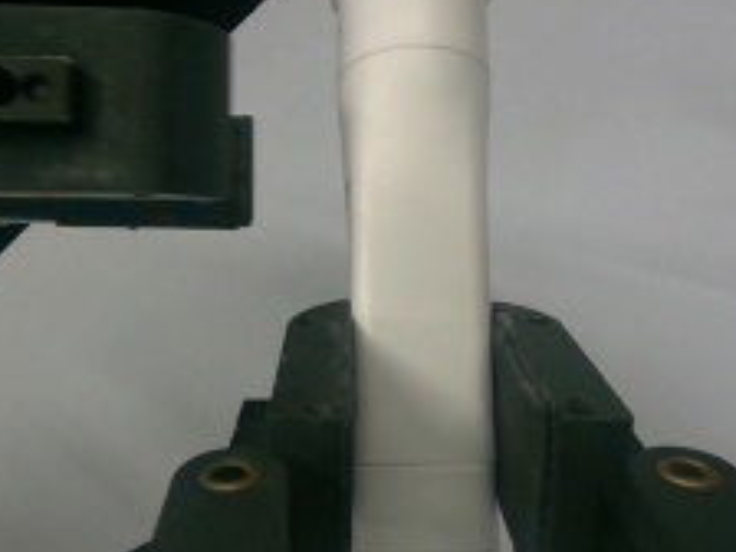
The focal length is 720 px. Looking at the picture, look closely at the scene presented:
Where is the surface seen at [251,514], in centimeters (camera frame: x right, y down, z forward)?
(-1.0, 2.0, 5.9)

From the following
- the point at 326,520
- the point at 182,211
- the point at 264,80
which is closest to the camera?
the point at 326,520

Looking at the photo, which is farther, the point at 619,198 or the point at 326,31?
the point at 326,31

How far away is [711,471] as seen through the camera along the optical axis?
67mm

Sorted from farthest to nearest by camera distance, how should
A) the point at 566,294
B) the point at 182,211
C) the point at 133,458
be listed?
the point at 133,458 > the point at 566,294 > the point at 182,211

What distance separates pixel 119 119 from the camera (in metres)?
0.084

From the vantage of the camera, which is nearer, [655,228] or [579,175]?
[655,228]

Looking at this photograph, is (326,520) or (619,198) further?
(619,198)

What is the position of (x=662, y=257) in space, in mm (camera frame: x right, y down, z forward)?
(84, -5, 206)

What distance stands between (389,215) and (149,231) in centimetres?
25.7

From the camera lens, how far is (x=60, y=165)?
8.5 centimetres

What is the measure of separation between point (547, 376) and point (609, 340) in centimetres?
12.6

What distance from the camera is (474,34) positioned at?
0.092m

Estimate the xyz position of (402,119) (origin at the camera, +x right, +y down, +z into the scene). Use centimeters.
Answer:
(0.4, -1.9, 8.7)

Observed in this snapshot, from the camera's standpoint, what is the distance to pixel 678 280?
0.198m

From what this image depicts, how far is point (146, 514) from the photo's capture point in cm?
21.6

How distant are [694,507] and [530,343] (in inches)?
1.12

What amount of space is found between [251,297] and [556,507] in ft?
0.676

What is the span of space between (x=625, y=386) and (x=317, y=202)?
0.147 meters

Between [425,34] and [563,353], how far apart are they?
42 mm

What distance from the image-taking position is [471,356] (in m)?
0.085

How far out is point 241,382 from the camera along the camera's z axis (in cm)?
23.8

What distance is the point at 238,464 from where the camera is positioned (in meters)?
0.065
